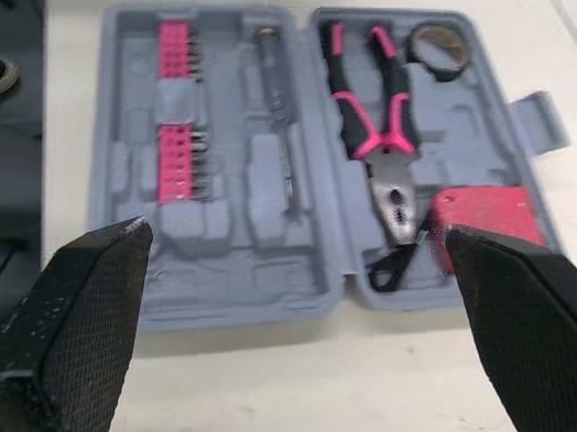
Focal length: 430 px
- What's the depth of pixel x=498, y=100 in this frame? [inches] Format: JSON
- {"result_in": 10.9}
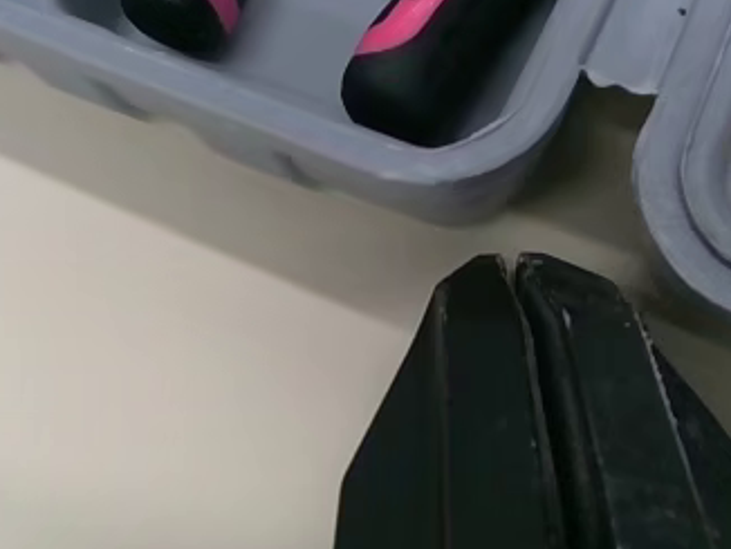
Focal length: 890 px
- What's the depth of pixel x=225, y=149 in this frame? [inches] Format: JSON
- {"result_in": 4.1}
